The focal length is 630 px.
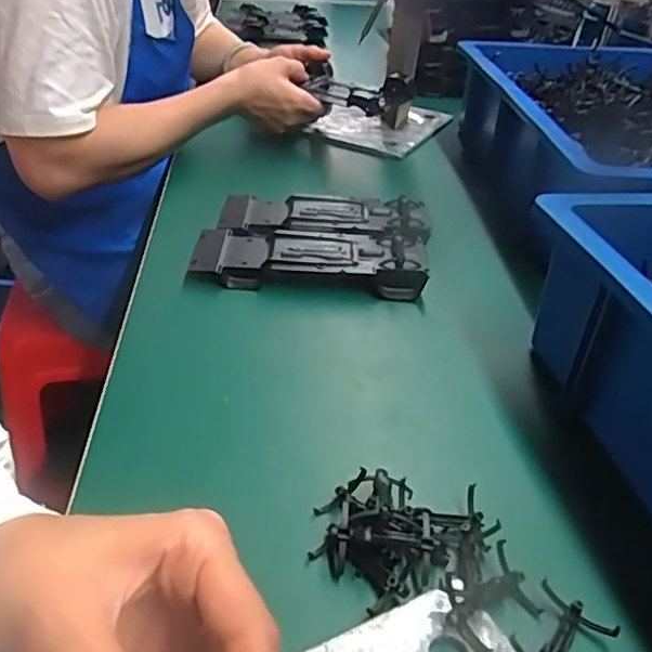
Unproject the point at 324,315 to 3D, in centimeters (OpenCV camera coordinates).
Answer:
(-0.2, -0.8, 50.6)

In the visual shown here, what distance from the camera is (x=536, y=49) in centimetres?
85.3

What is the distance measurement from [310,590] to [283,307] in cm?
25.0

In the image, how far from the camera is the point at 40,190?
646 mm

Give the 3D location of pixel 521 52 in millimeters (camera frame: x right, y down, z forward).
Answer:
(256, -360, 844)

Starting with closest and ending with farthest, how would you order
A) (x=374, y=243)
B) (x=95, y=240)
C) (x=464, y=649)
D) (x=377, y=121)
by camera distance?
1. (x=464, y=649)
2. (x=374, y=243)
3. (x=95, y=240)
4. (x=377, y=121)

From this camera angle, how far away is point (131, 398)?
40.7cm

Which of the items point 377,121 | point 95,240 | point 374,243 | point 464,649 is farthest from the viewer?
point 377,121

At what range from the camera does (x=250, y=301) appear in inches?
20.04

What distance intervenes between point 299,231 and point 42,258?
39.8cm

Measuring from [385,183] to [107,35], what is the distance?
345mm

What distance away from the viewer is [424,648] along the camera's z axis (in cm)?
28.1

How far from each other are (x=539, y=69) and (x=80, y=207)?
593 millimetres

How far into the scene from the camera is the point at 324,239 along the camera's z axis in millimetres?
558

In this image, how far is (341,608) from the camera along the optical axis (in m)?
0.297

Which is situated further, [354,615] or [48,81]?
[48,81]

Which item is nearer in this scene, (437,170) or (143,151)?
(143,151)

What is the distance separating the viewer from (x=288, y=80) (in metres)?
0.738

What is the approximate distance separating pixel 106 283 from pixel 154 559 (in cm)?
62.7

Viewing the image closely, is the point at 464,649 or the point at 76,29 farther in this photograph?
the point at 76,29

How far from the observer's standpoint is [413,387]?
43.7 centimetres

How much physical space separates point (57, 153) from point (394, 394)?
431 mm

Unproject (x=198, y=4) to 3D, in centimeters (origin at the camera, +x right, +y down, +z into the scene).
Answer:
(-19.9, -50.2, 96.7)
